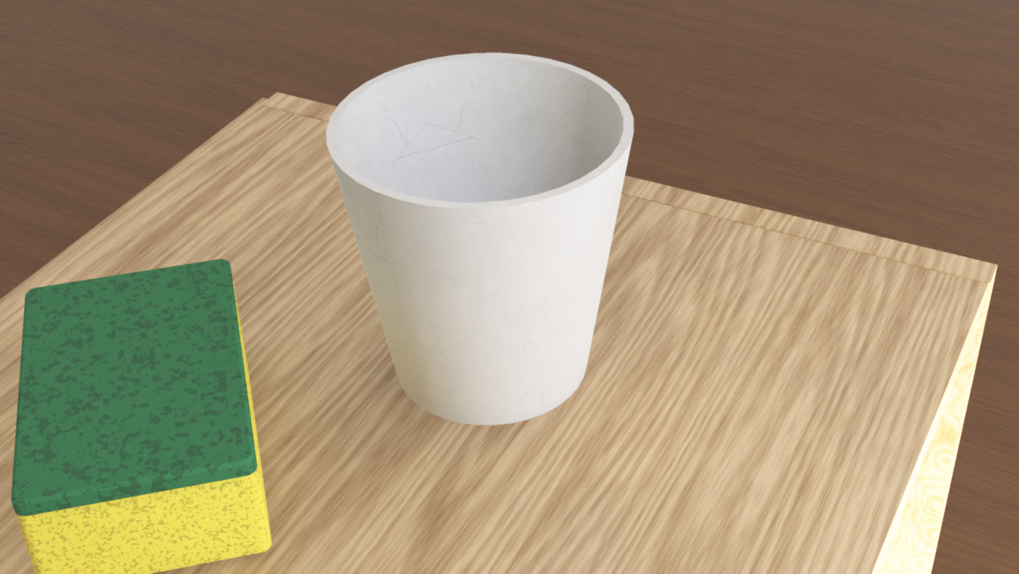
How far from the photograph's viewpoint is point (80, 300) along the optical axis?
44.0cm

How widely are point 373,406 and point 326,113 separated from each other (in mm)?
192

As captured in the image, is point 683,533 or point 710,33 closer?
point 683,533

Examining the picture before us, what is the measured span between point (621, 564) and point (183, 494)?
12.2 centimetres

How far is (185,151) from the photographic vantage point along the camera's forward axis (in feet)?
6.03

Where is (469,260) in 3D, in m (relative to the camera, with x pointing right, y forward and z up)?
(-0.011, 0.392, 0.007)

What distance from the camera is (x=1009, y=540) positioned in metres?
1.25

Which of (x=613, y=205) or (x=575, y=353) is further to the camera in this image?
(x=575, y=353)

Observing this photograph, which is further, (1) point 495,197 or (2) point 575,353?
(1) point 495,197

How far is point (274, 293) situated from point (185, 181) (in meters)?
0.09

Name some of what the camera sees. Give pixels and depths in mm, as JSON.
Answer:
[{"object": "sponge", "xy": [137, 425], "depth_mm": 393}]

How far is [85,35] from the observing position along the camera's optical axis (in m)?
2.12

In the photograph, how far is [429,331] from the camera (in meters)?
0.42

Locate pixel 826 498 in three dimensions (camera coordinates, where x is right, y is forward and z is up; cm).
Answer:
(9.3, 41.3, -6.2)

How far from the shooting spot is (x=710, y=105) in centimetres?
189.4

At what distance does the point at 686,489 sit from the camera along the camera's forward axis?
0.42 m

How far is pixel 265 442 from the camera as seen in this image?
1.443 ft

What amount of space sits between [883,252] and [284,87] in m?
1.55
